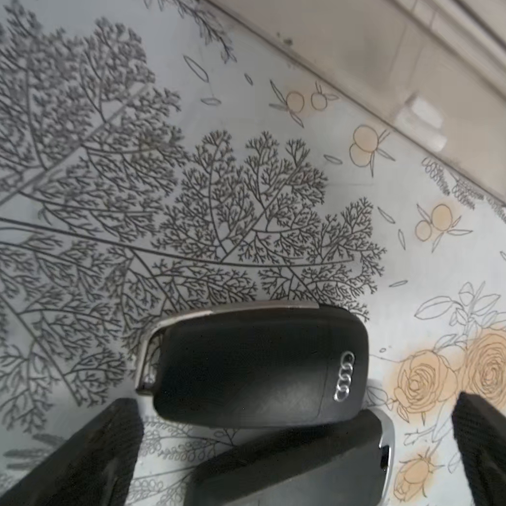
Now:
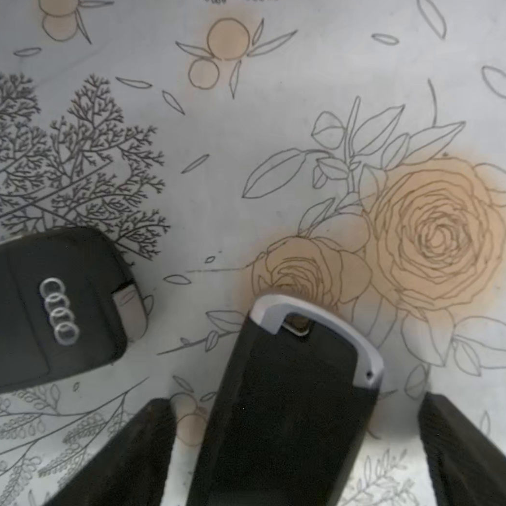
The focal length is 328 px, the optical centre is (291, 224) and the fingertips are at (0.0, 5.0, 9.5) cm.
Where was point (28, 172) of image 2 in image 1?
[296, 242]
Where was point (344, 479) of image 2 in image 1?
out of view
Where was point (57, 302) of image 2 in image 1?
[346, 370]
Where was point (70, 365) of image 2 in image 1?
[327, 417]
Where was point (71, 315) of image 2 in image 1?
[349, 381]
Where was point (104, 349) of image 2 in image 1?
[353, 412]
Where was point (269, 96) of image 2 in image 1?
[448, 260]
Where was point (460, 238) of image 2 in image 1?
[498, 378]
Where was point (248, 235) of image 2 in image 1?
[408, 342]
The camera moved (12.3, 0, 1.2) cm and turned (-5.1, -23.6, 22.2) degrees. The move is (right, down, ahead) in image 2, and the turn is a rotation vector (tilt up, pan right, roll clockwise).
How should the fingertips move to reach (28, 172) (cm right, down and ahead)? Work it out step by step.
Match in image 1: (296, 242)
Lens distortion: small
With the camera's turn undone = (296, 242) rotated by (5.1, 23.6, -22.2) degrees = (438, 182)
Shift in x = 438 − 28 = 410 px
Pixels from centre = 438 − 291 = 147 px
Depth = (focal length × move right − pixels from centre × move ahead) ÷ shift = (328 × 12.3 − 147 × 1.2) ÷ 410 = (4034.4 − 176.4) ÷ 410 = 3858 ÷ 410 = 9.4 cm
Right of the camera = (x − centre x) × depth ÷ focal length = (28 − 291) × 9.4 ÷ 328 = -7.5 cm
Down from the camera = (y − centre y) × depth ÷ focal length = (172 − 224) × 9.4 ÷ 328 = -1.5 cm
From the fingertips = (right, down, depth) − fingertips = (-7.5, -1.5, 9.4) − (0.0, 5.0, 9.5) = (-7.5, -6.5, -0.1) cm
Between the fingers? no
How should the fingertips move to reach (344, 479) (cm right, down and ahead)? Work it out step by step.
Match in image 1: out of view, so can't triangulate
Estimated depth ≈ 8.9 cm
Right of the camera ≈ 1.4 cm
Down from the camera ≈ 6.5 cm
From the fingertips = (right, down, depth) − fingertips = (1.4, 6.5, 8.9) − (0.0, 5.0, 9.5) = (1.4, 1.5, -0.6) cm
Between the fingers? yes
